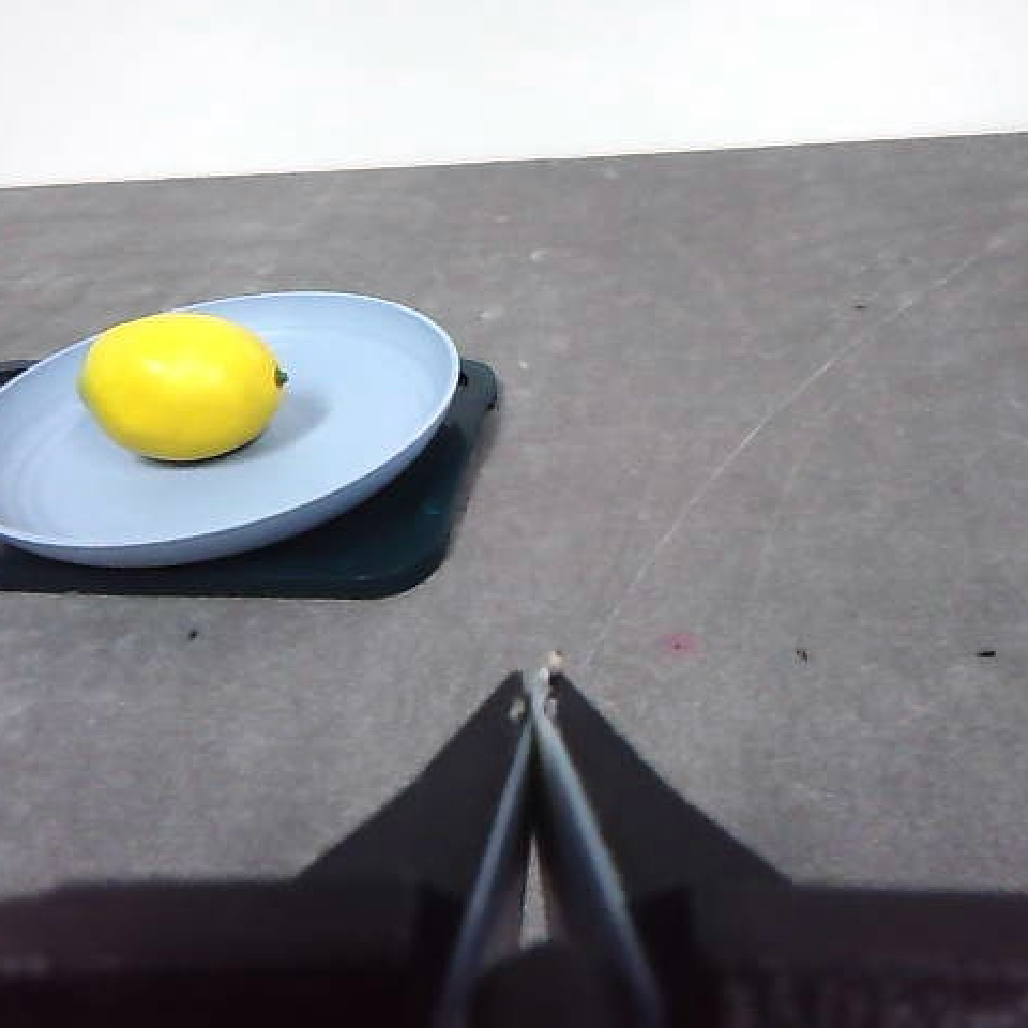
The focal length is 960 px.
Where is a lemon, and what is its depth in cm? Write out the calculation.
Position in the image: (183, 384)
Edge pixels: (182, 313), (182, 459)
Span in the image = 459 - 313 = 146 px
Physical span: about 5.6 cm
Depth = focal length * physical span / span in the image = 960 * 5.6 / 146 = 36.8 cm
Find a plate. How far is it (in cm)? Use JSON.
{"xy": [35, 472], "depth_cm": 38.7}
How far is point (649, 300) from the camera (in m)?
0.511
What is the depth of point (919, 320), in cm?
46.5
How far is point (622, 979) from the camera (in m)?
0.077
